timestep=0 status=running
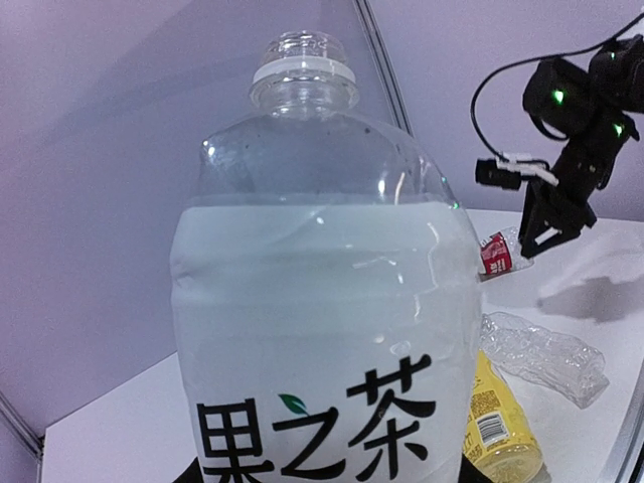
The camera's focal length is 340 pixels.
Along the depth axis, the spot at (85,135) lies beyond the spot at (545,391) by 20.5 cm.
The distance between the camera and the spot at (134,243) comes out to 57.0 cm.
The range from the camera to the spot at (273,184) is 6.6 cm.
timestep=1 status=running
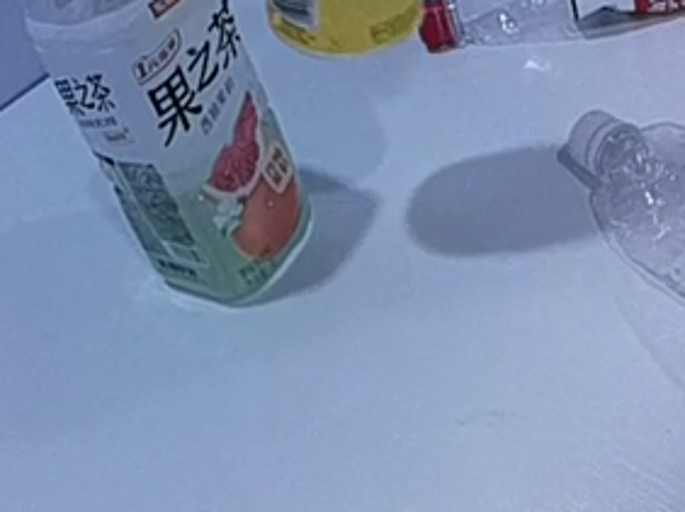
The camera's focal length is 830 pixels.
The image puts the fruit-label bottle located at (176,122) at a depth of 35.0 cm.
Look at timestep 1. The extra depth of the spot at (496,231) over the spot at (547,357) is 6.1 cm.
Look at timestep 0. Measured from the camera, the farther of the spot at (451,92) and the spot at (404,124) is the spot at (404,124).
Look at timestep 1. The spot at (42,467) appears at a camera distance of 38.2 cm.
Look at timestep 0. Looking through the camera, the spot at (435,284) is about 6.3 cm away.
